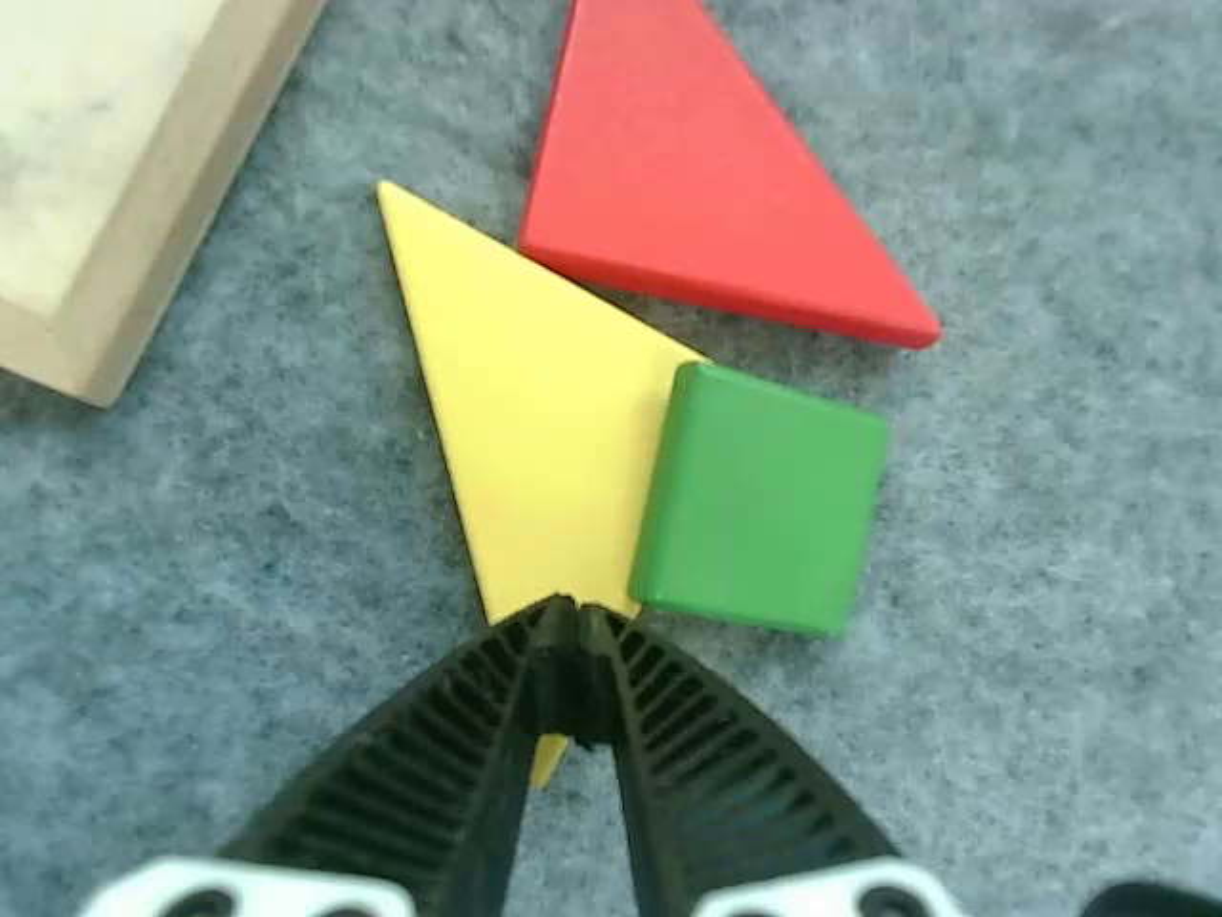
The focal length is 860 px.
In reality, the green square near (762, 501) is 3.3 cm wide.
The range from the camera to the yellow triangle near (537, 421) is 12.8 cm.
